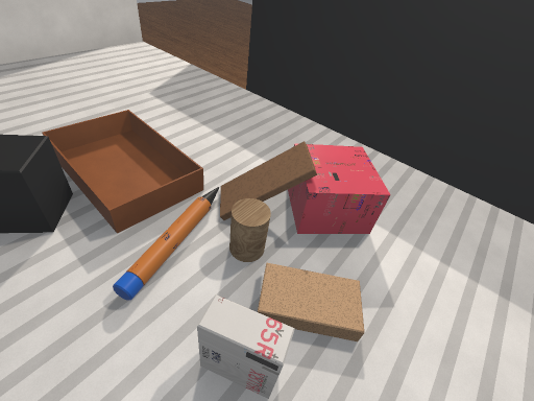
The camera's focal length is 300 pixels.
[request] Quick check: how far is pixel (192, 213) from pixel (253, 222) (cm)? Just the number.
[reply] 6.5
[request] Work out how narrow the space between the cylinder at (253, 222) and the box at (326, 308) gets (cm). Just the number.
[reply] 1.4
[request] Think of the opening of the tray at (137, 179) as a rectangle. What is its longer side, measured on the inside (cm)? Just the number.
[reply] 13.5
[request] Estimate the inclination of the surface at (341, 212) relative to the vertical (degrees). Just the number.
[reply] 0
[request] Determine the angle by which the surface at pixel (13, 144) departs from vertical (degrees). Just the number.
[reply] 90
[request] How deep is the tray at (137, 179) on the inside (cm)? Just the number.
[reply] 2.5
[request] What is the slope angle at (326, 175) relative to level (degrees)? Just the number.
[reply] 0
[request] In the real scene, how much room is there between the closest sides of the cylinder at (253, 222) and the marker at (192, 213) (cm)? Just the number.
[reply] 3.2
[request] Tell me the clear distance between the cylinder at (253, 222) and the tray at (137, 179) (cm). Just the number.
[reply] 6.6
